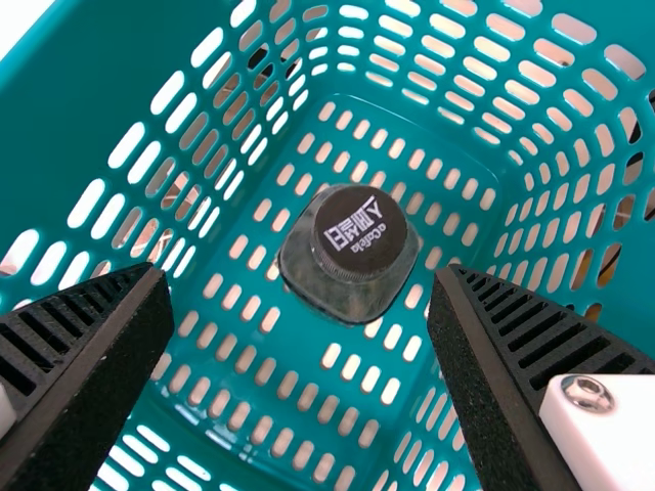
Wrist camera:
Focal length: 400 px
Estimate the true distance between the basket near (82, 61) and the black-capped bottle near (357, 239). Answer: 5.0 inches
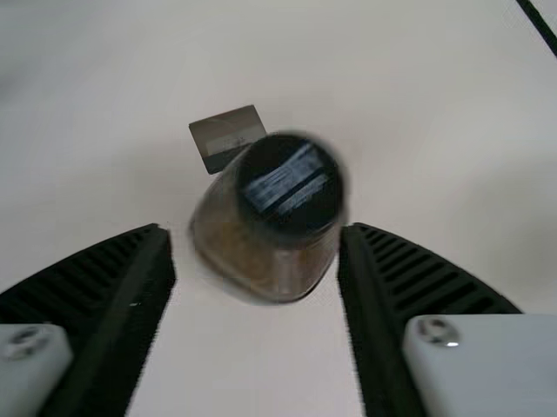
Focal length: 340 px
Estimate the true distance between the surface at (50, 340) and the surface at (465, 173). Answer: 13.5 inches
